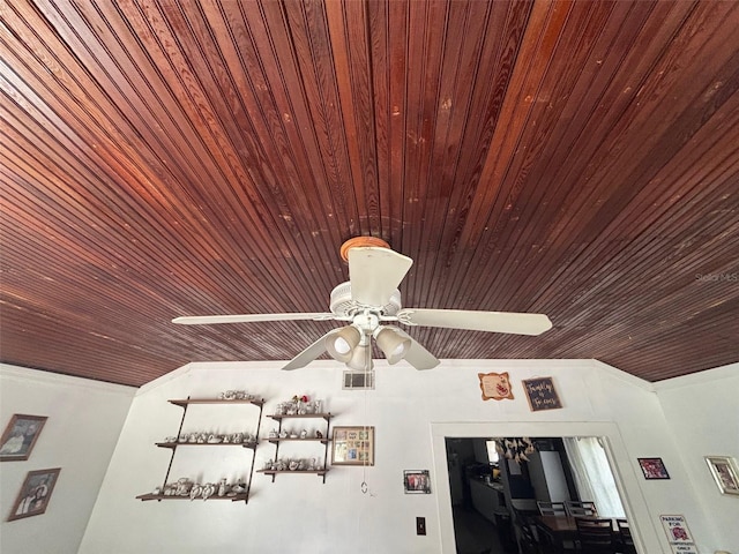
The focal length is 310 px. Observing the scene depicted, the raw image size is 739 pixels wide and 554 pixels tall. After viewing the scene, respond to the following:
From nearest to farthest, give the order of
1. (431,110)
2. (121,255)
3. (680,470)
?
1. (431,110)
2. (121,255)
3. (680,470)

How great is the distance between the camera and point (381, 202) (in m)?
1.19

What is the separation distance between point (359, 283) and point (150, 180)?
2.73ft

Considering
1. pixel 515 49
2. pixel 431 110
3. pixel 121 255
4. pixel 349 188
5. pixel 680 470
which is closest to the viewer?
pixel 515 49

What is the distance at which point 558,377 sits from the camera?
10.6 ft

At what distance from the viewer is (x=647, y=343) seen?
251 centimetres

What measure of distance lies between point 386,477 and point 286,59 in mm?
3251

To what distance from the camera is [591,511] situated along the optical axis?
15.6ft

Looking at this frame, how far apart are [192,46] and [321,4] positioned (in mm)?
330

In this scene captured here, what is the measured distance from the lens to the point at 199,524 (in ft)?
9.38

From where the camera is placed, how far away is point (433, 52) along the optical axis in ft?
2.41

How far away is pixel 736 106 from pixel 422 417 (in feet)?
9.81

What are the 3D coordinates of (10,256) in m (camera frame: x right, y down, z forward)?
(-1.70, -0.10, 1.47)

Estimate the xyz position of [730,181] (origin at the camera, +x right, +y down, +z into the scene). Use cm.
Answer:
(124, -33, 107)

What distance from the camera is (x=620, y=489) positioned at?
2.80m

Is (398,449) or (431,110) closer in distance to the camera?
(431,110)

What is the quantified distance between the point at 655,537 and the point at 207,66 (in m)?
4.29

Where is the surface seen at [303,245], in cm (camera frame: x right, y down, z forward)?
(-31, -15, 145)

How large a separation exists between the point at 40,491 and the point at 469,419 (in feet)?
12.6

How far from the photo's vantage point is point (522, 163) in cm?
102

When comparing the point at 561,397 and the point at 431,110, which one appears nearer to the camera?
the point at 431,110

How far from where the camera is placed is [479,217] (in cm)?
127

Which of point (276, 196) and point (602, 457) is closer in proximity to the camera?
point (276, 196)
